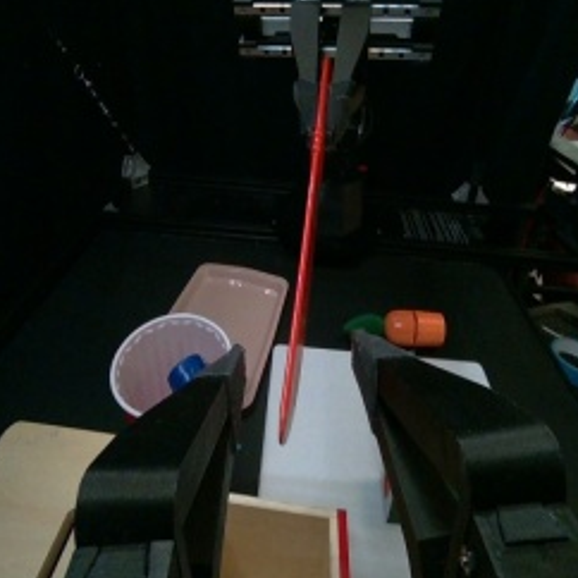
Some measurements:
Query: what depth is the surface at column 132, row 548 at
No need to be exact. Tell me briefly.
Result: The camera is 7 cm from the surface at column 132, row 548.
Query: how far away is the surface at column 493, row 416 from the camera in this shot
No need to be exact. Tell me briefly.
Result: Around 8 cm.
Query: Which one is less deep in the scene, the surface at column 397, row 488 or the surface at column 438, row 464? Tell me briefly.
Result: The surface at column 438, row 464 is closest.
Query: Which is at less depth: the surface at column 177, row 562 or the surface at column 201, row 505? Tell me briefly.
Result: The surface at column 177, row 562 is the nearer one.
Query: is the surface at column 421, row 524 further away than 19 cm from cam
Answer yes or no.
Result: no
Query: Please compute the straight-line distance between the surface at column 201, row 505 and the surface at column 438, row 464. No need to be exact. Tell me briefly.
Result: 7 cm or so.
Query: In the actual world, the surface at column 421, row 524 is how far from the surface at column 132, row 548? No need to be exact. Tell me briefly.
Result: Around 7 cm.
